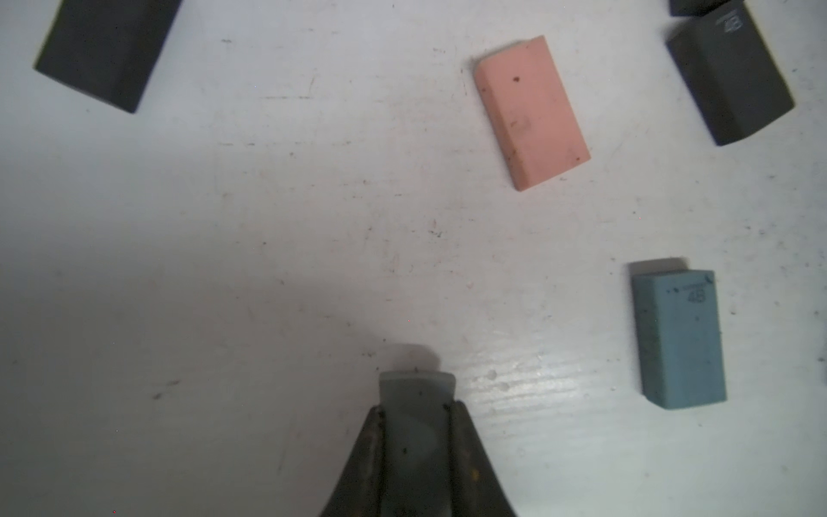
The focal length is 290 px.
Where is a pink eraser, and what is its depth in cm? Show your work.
Location: (532, 111)
Edge pixels: (505, 48), (554, 176)
Size in pixels = √((554 - 505)² + (176 - 48)²) = 137 px
Actual size ≈ 4.4 cm
Depth = focal length × actual size / size in pixels = 290 × 4.4 / 137 = 9.3 cm
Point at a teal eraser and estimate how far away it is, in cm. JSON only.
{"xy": [679, 335], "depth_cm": 10.1}
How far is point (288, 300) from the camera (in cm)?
10.1
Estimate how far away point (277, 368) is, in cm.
10.1
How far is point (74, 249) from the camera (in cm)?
9.7
